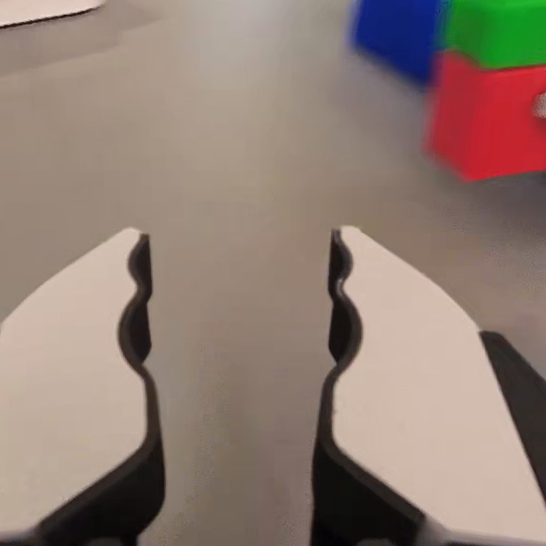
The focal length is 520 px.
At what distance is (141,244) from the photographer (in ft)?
0.385

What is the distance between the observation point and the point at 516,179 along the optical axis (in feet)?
1.339

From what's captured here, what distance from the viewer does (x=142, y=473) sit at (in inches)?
2.73

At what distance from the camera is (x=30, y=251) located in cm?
26.0

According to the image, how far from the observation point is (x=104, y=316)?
0.307 ft

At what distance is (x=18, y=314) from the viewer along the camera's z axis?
9.3 centimetres

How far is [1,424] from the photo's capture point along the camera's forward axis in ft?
0.239

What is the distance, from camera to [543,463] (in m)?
0.071

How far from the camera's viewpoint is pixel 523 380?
0.084 meters
